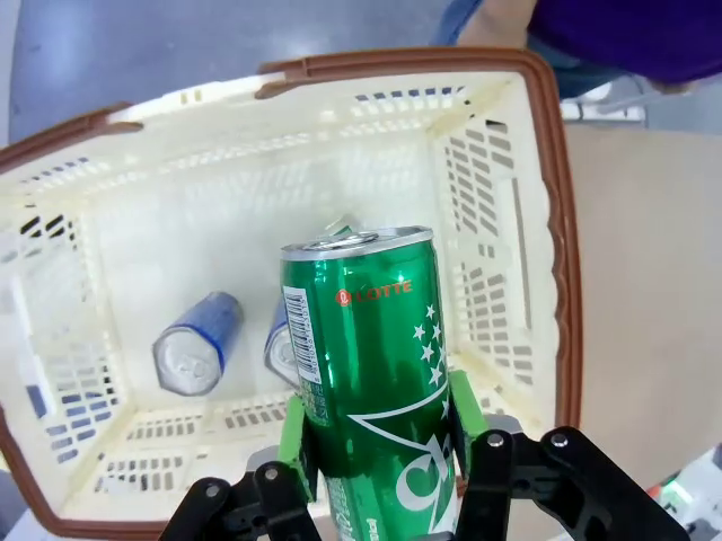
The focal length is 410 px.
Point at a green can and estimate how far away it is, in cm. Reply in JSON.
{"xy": [372, 373], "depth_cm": 10.6}
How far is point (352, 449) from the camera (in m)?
0.111
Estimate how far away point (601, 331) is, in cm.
45.2
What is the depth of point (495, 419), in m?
0.115
